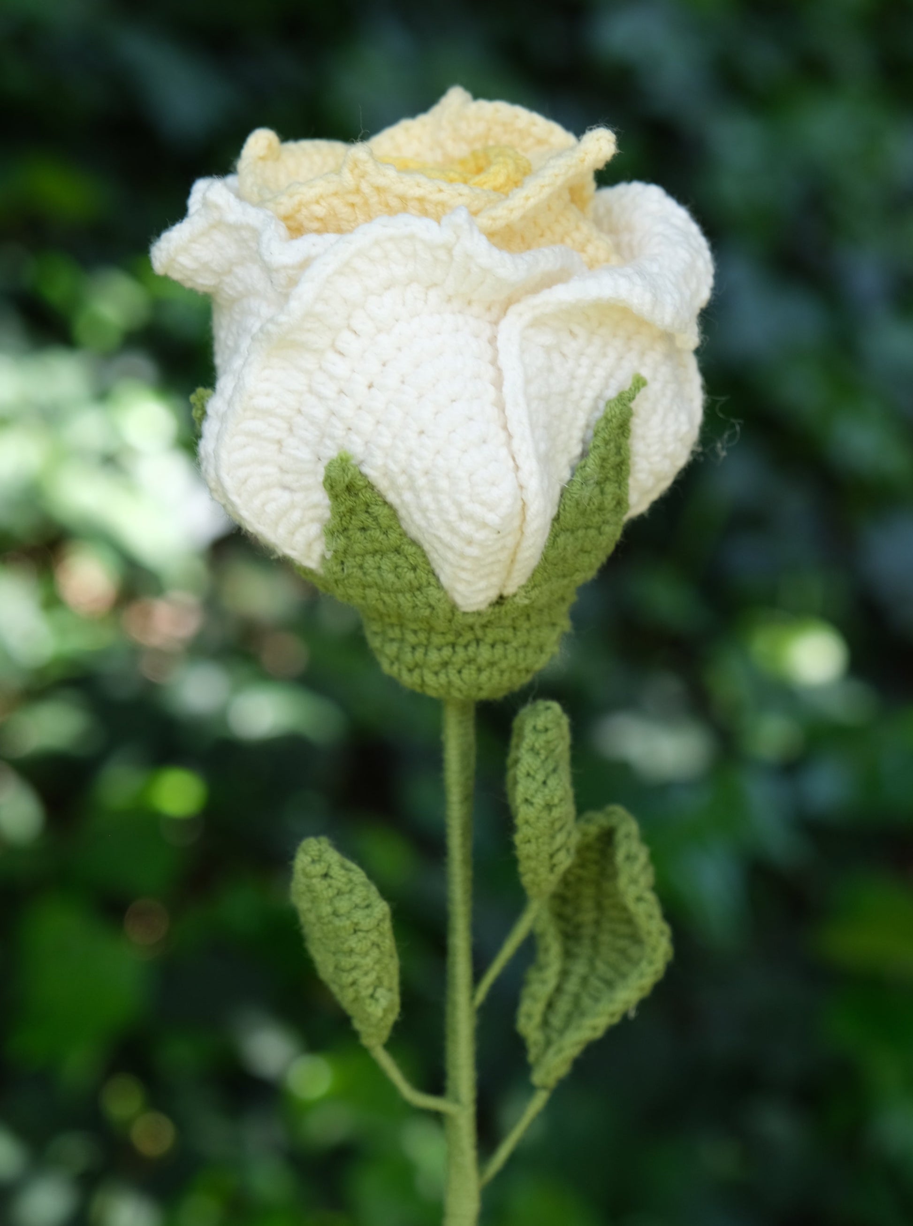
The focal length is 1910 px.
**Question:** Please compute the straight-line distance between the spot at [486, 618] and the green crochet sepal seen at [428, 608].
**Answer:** I get 1.0 cm.

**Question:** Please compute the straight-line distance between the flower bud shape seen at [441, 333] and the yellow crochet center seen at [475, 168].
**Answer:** I get 4.2 cm.

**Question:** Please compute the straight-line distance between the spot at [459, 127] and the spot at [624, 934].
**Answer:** I get 13.7 cm.

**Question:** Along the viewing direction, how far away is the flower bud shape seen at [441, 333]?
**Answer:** The depth is 27.8 cm.

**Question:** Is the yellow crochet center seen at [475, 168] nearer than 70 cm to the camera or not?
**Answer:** Yep

